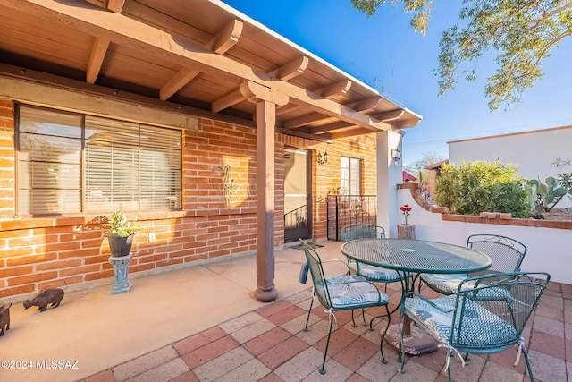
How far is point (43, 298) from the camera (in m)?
2.484
